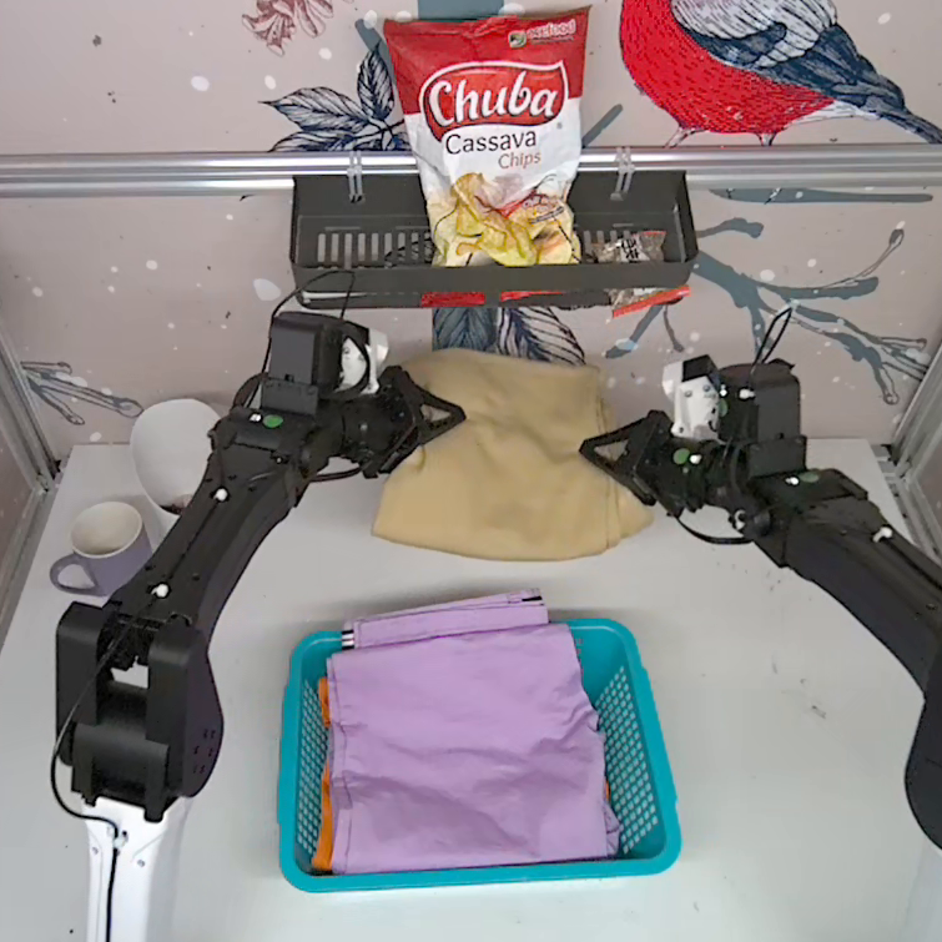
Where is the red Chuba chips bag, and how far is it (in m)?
(493, 100), 0.815 m
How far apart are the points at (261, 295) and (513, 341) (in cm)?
32.2
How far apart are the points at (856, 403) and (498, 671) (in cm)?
69.3
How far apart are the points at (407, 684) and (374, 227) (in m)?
0.477
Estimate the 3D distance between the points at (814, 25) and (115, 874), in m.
0.965
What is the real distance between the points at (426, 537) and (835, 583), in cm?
36.3
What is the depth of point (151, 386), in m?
1.205
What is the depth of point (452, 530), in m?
0.865
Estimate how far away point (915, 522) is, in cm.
119.0
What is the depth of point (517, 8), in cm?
86.8
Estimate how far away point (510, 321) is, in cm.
114.5
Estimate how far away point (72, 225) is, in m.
1.029
